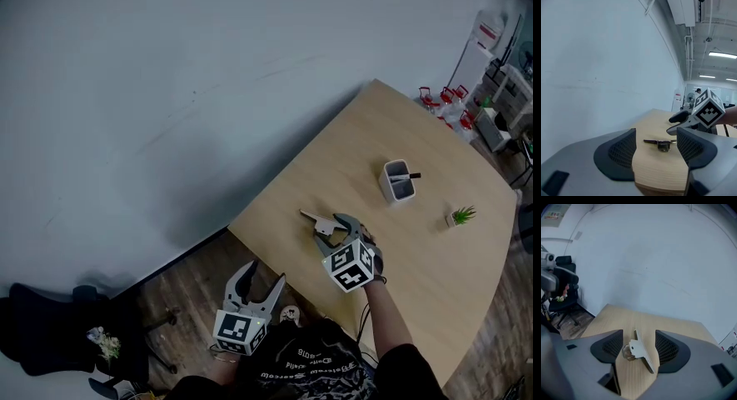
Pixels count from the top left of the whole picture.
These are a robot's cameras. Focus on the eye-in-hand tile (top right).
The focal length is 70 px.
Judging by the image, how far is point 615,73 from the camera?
22.66 inches

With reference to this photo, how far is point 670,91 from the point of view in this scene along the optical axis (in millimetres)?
1994

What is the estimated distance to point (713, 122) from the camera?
107 millimetres

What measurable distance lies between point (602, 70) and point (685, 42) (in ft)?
8.251

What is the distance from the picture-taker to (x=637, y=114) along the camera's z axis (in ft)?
2.899

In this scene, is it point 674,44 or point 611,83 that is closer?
point 611,83

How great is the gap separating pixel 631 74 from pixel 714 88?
546.3 centimetres

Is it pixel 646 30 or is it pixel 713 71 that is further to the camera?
pixel 713 71

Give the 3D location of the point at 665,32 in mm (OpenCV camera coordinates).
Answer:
(521, -1514, 1152)

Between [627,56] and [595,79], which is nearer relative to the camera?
[595,79]

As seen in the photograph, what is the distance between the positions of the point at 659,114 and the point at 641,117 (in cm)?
25.1

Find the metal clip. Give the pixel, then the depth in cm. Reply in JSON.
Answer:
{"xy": [659, 141], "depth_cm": 29.5}

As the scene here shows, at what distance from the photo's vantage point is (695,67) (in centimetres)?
392.0

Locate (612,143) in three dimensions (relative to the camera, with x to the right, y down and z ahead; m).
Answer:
(-0.026, 0.041, 0.059)

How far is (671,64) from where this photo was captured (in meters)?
1.779

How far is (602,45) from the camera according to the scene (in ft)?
1.423

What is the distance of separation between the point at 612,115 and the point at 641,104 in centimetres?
40.1

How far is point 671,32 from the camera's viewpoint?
1.469m
